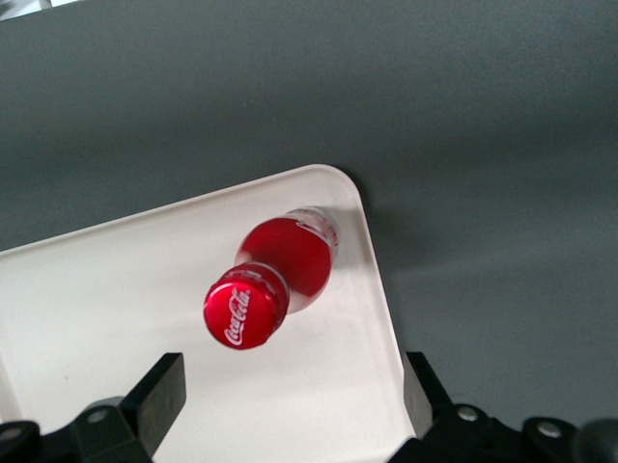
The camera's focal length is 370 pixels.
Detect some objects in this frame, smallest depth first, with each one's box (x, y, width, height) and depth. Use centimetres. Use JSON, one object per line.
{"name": "red Coca-Cola bottle", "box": [204, 207, 134, 142], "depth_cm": 17.5}
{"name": "white tray", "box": [0, 165, 415, 298], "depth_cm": 33.7}

